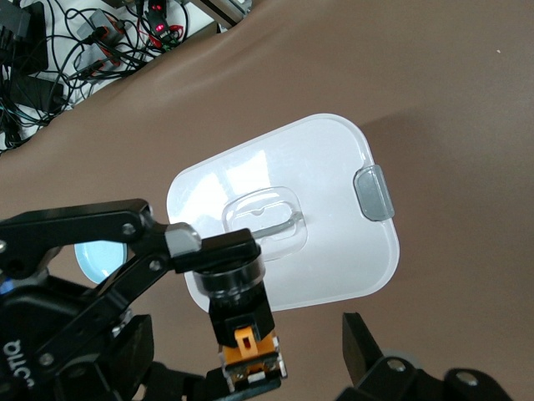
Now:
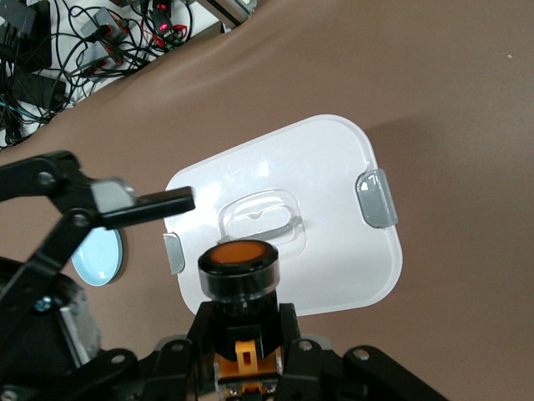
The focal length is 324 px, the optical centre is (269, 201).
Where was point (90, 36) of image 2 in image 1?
[87, 38]
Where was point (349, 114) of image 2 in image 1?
[345, 111]
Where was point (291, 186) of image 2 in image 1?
[291, 183]
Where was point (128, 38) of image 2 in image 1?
[125, 39]
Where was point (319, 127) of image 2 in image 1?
[316, 126]
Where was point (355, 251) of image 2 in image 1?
[354, 243]
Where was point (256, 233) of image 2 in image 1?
[259, 229]
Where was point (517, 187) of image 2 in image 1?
[508, 177]
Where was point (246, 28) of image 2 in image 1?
[242, 28]
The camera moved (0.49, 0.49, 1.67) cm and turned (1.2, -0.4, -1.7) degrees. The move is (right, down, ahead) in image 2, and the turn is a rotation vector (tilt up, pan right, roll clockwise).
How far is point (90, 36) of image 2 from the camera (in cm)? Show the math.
In image 1: (87, 38)
Lens distortion: small
Corrected for the turn = (87, 38) rotated by (-1.2, 0.4, 1.7) degrees = (97, 42)
Parallax in x = 97 - 90 = 7 px, too small to triangulate
Depth ≈ 73.9 cm
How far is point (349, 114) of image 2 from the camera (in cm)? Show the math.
In image 1: (345, 111)
Lens distortion: small
Corrected for the turn = (345, 111) rotated by (-1.2, 0.4, 1.7) degrees = (349, 120)
Parallax in y = 120 - 114 = 6 px, too small to triangulate
Depth ≈ 52.6 cm
